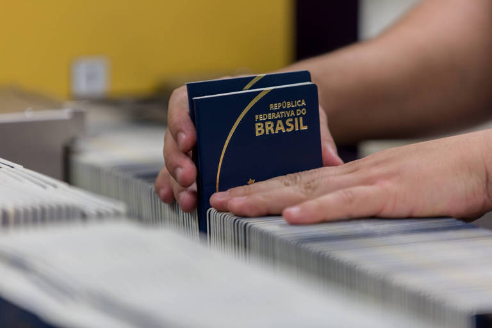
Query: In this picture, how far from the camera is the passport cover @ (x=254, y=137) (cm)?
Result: 75.7
